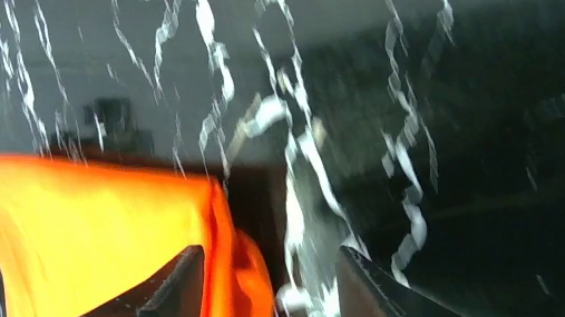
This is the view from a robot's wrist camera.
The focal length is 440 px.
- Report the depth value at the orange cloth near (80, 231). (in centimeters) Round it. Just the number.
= 22
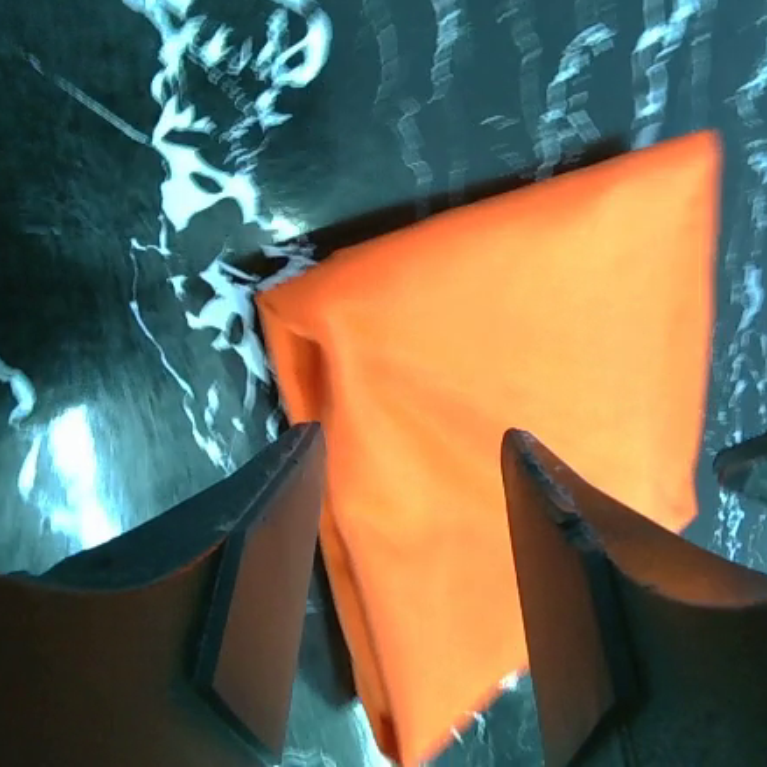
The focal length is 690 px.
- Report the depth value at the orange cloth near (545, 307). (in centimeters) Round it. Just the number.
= 26
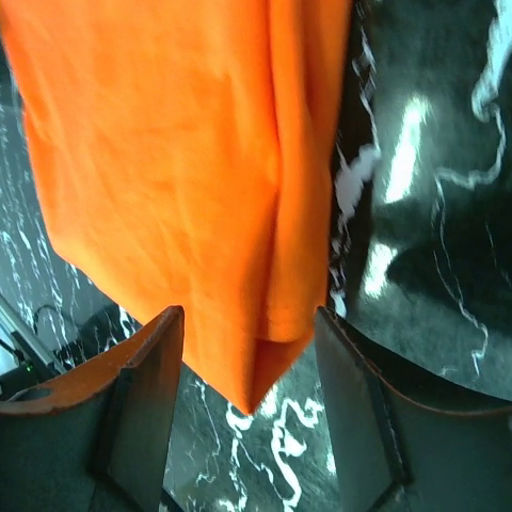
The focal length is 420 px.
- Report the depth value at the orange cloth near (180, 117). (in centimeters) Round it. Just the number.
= 17
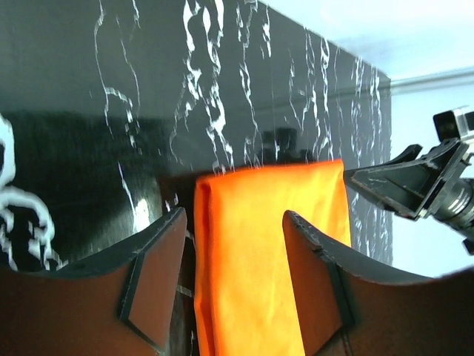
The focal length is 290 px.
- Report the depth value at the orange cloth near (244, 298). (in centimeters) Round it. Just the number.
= 20
